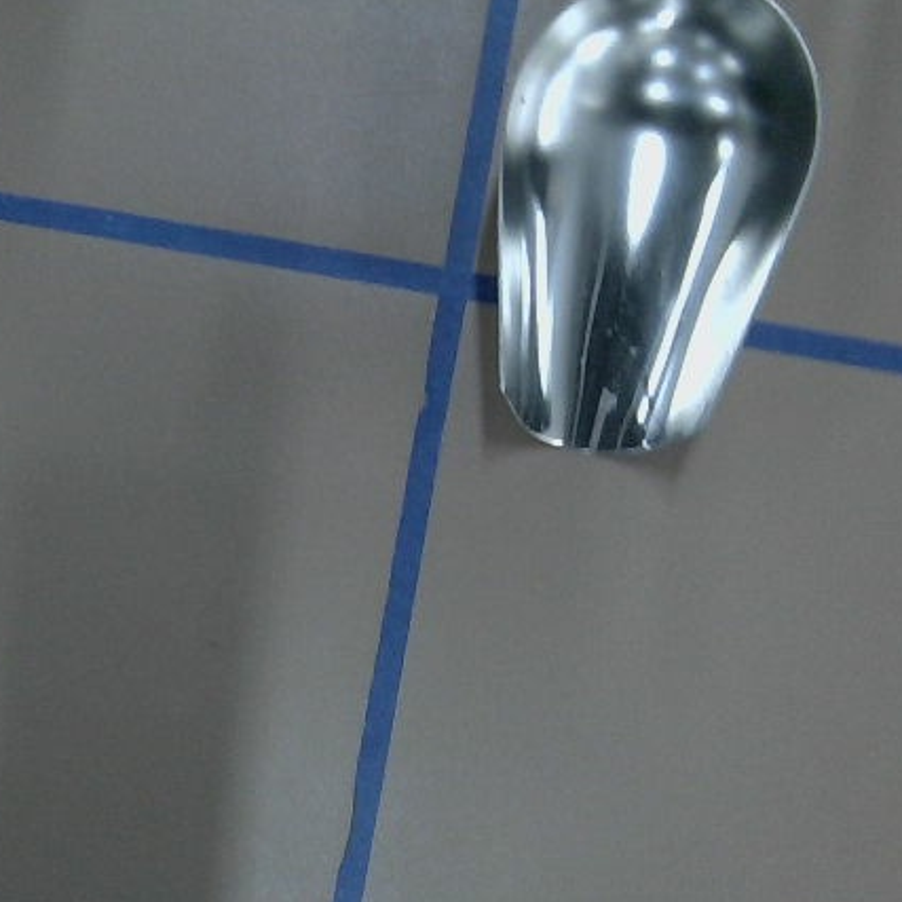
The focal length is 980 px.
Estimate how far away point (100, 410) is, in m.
0.342
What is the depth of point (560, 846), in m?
0.337
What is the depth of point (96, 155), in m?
0.342
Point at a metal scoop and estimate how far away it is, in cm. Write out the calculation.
Location: (662, 136)
Edge pixels: (502, 209), (791, 220)
Size in pixels = sqrt((791 - 502)**2 + (220 - 209)**2) = 289 px
Real size ~ 8.9 cm
Depth = focal length * real size / size in pixels = 980 * 8.9 / 289 = 30.2 cm
